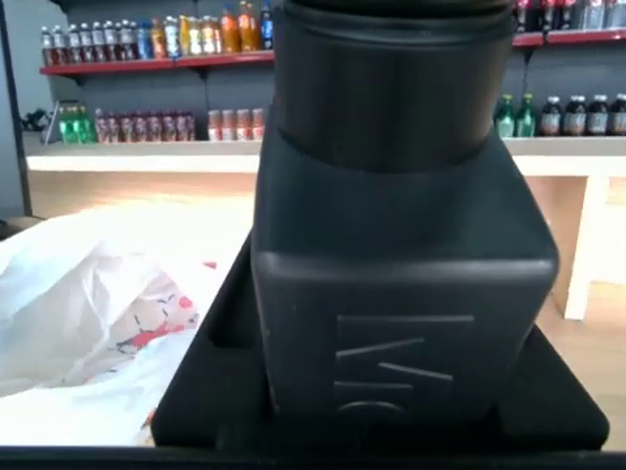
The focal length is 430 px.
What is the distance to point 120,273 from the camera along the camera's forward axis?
45.3 cm

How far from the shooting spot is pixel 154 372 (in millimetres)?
247

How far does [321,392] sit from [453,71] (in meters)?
0.05

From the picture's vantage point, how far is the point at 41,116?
1.86 m

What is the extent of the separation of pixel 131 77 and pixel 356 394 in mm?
2074

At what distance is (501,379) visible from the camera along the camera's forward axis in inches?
2.50

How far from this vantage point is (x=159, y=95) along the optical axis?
6.105 feet

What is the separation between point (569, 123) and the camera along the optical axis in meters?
1.41

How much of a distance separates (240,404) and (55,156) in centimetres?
63.8

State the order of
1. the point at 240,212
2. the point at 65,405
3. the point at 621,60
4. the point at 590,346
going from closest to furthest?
the point at 65,405
the point at 590,346
the point at 240,212
the point at 621,60

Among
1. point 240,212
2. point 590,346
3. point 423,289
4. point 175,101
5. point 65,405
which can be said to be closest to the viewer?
point 423,289

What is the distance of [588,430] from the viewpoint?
2.58 inches

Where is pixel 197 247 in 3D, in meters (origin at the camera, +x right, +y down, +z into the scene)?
(-0.116, 0.013, 0.436)

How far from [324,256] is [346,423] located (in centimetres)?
3.4

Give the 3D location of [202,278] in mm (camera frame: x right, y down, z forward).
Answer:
(-112, 45, 440)

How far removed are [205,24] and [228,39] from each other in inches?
4.18

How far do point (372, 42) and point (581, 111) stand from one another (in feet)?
5.43

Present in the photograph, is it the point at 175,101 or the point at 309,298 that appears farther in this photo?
the point at 175,101

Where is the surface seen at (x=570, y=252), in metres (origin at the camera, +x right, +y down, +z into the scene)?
(0.263, 0.018, 0.423)

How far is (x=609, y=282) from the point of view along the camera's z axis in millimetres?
477

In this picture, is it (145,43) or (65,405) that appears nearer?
(65,405)

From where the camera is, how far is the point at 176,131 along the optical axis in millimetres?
1724

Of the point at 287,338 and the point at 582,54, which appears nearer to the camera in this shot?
the point at 287,338
